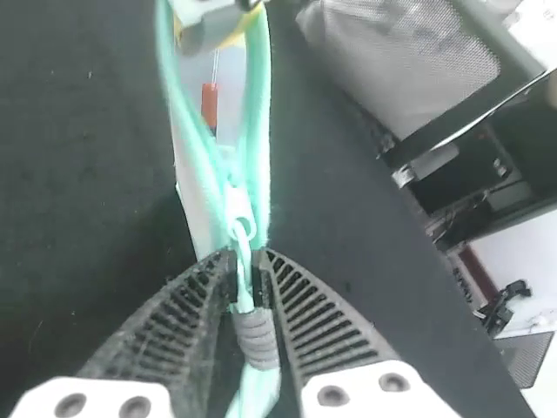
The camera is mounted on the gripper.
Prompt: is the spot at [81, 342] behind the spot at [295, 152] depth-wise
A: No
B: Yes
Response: A: No

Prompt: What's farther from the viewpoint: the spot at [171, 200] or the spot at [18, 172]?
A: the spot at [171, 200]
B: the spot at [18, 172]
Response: A: the spot at [171, 200]

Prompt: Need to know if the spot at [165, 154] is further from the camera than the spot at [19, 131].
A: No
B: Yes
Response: B: Yes

